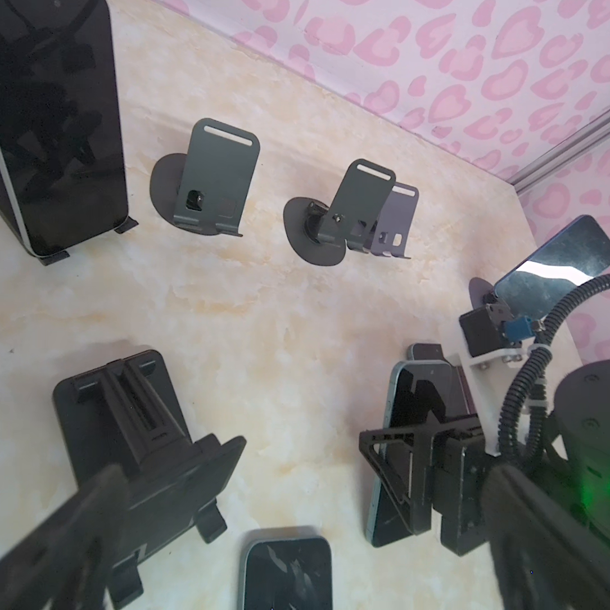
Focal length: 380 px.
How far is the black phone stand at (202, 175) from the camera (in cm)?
29.7
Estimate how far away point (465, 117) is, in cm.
68.5
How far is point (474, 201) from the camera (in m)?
0.68
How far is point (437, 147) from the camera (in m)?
0.74
